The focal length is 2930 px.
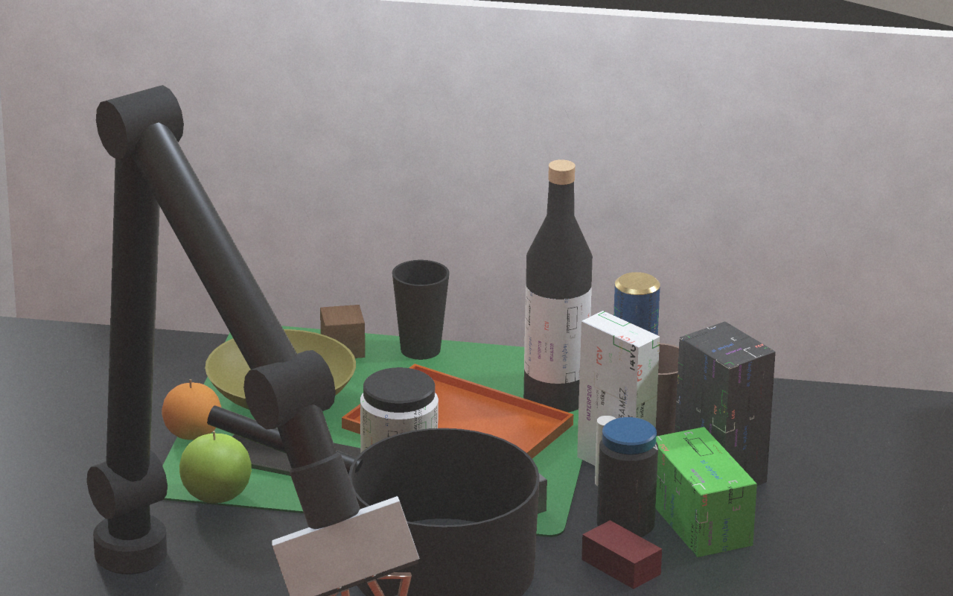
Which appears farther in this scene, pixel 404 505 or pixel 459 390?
pixel 459 390

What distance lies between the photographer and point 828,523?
10.538ft

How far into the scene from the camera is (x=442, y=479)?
3.178 m

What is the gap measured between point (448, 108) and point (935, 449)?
79.9 centimetres

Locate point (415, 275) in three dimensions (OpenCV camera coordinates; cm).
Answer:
(-7.3, -2.7, 353.2)

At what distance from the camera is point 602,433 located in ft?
10.303

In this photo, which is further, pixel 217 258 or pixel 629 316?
pixel 629 316

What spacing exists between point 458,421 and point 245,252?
604 mm

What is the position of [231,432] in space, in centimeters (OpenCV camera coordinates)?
(-26.1, 14.3, 312.2)

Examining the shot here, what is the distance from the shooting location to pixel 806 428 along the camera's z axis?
3.396 meters

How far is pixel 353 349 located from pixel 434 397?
0.327m

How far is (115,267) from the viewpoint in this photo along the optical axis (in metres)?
2.928

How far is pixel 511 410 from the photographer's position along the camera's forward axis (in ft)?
11.196

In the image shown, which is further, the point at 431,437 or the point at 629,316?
the point at 629,316

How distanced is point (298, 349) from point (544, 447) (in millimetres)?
346

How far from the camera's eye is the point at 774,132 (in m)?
3.693

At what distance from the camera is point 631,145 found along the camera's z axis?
3.729 m
